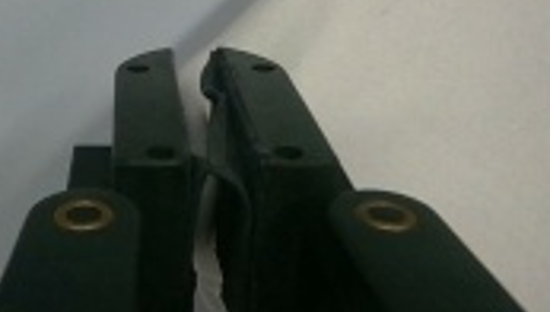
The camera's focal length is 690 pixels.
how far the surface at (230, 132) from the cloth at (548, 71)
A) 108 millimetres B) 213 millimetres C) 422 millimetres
A
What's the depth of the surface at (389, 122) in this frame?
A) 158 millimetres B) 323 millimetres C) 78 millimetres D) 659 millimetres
A
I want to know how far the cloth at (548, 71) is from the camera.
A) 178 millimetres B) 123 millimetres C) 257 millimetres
A
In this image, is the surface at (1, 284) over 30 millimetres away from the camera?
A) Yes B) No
A
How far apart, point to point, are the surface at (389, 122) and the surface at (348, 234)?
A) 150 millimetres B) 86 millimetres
B
